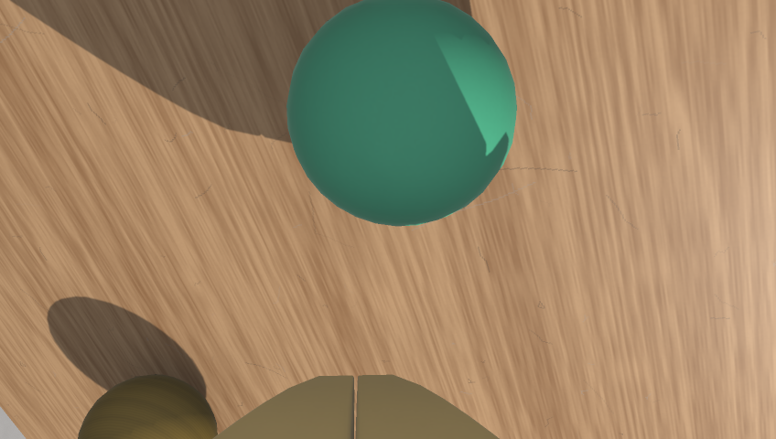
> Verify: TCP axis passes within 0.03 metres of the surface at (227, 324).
No.
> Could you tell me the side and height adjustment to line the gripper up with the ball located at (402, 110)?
Right: 0.008 metres / up: 0.057 metres.
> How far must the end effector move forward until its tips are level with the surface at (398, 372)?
Approx. 0.050 metres.
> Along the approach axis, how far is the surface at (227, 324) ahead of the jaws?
Approx. 0.060 metres.
